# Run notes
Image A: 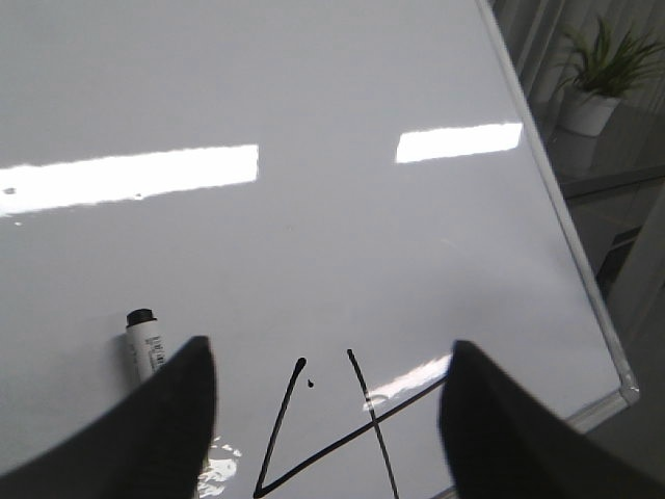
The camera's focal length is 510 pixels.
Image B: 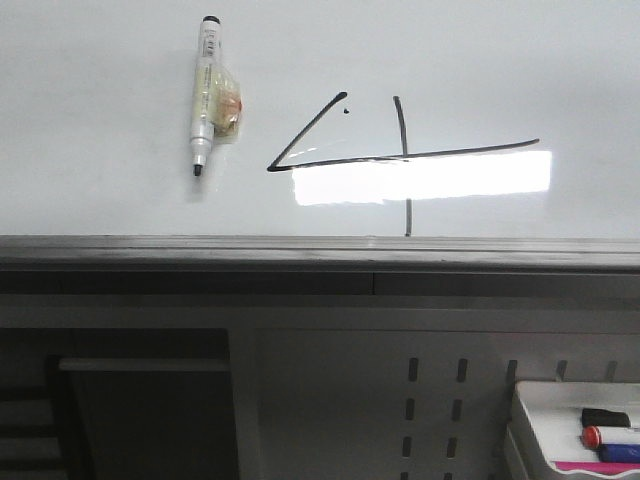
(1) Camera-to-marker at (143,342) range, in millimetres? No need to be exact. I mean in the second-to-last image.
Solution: 278 millimeters.
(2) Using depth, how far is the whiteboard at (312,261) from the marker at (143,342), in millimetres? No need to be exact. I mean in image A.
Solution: 131 millimeters.
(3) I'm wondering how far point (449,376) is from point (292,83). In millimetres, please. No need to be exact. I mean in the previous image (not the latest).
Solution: 333 millimeters.
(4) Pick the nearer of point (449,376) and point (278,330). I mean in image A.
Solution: Point (449,376).
